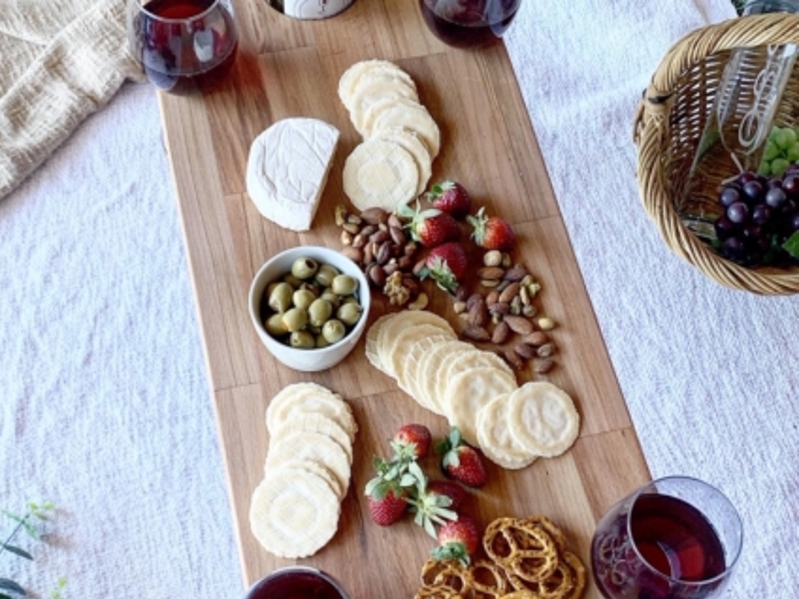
How wide must the gripper open to fit around the wedge of brie cheese? Answer in a sentence.
I'd say 5.7 cm.
Width across the white ceramic bowl, please. Tell me briefly.
Maybe 8.5 cm.
What is the distance between the camera and the wedge of brie cheese? Tell me briefly.
Somewhere near 105.8 cm.
